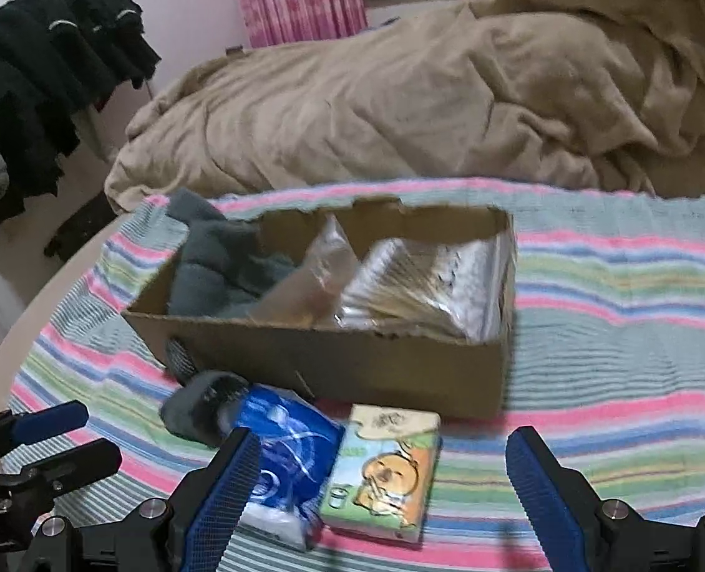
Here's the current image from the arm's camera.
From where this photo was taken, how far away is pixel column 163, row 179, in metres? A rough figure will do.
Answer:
Around 0.66 m
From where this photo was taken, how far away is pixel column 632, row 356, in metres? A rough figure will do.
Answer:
Around 0.19 m
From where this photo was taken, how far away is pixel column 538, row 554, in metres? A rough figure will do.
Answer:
Around 0.13 m
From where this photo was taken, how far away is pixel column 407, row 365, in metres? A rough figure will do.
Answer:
Around 0.17 m
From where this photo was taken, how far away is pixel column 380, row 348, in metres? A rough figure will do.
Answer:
Around 0.17 m
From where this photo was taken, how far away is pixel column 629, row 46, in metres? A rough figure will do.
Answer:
Around 0.27 m
